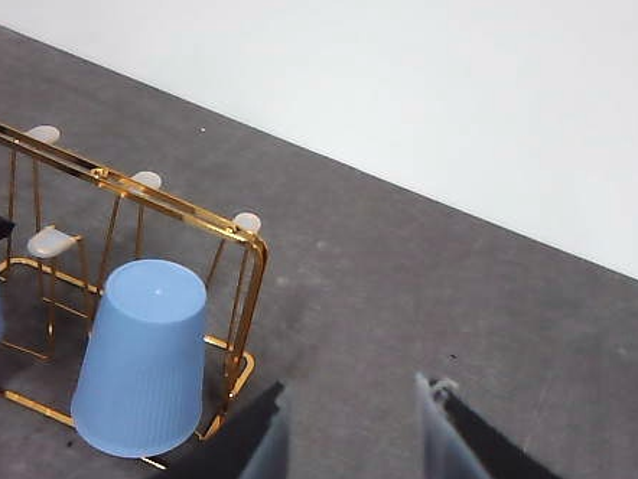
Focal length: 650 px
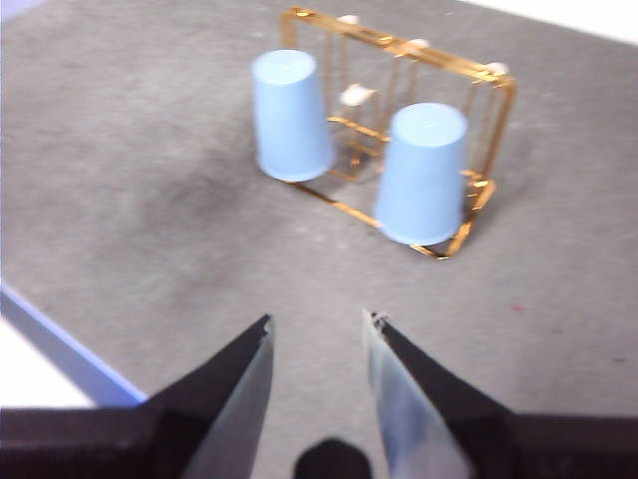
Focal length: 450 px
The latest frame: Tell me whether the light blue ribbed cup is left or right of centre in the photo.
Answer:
Right
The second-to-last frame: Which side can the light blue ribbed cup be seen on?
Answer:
Left
